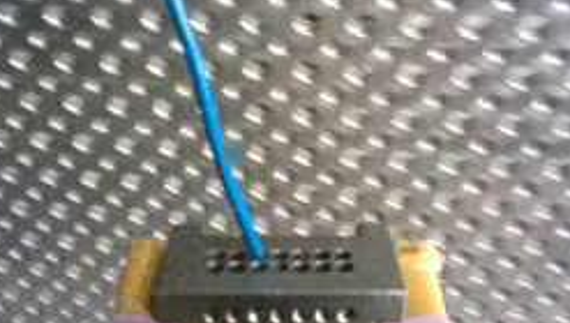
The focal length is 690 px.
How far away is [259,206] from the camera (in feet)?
1.023

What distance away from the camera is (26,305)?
37.5 centimetres

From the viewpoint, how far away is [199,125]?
0.960 feet

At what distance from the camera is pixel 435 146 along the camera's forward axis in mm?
281

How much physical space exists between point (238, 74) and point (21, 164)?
11.8 centimetres

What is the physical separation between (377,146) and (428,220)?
0.043 meters

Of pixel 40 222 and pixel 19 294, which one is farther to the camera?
pixel 19 294

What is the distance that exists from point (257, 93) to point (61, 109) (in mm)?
88

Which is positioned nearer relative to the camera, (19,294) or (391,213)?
(391,213)

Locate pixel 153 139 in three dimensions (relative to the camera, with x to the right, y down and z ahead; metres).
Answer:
(-0.057, -0.010, 0.301)

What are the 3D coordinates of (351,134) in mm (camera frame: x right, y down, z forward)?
(27, -11, 284)

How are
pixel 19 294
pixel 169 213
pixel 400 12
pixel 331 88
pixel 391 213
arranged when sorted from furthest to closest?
pixel 19 294 > pixel 169 213 > pixel 391 213 > pixel 331 88 > pixel 400 12

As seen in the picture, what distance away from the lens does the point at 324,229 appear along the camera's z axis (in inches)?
12.34

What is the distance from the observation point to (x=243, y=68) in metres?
0.274

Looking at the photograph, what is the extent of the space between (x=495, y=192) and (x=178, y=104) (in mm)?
136

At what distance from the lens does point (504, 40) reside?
252mm

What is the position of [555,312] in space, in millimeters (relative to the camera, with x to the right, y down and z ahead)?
(123, 69, 320)

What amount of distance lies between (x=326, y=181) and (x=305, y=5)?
0.079 m

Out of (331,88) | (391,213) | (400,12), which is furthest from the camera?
(391,213)

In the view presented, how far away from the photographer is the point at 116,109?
11.62 inches

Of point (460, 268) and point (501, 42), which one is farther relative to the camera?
point (460, 268)

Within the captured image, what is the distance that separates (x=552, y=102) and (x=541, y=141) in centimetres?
1.7

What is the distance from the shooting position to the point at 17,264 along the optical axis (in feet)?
1.175
